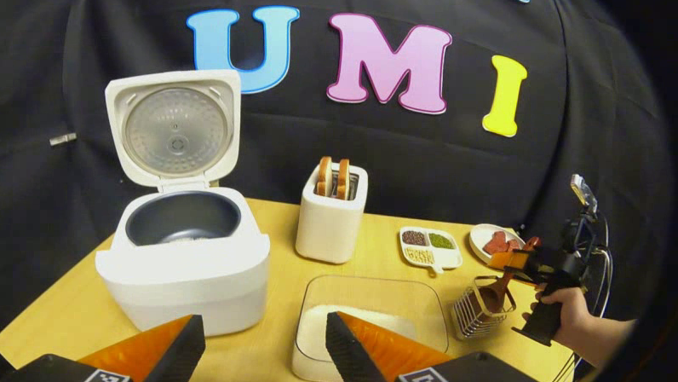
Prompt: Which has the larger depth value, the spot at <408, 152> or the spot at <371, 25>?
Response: the spot at <408, 152>

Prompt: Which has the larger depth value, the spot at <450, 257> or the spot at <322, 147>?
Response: the spot at <322, 147>

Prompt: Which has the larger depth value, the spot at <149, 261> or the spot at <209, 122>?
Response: the spot at <209, 122>

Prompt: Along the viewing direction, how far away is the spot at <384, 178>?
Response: 79.6 cm

